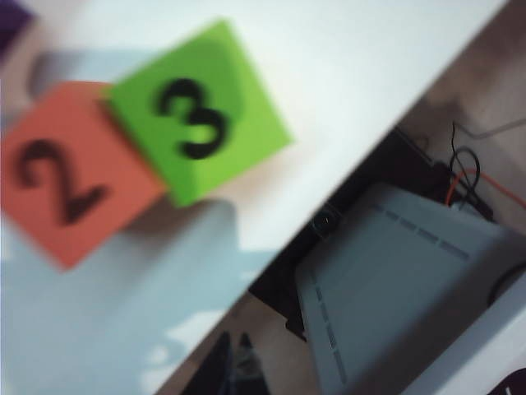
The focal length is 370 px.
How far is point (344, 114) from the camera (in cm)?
18.9
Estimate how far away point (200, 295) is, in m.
0.207
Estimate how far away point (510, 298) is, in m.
0.267
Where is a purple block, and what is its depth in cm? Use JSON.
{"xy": [15, 22], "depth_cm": 15.3}
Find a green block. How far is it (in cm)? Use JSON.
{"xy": [196, 110], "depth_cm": 13.1}
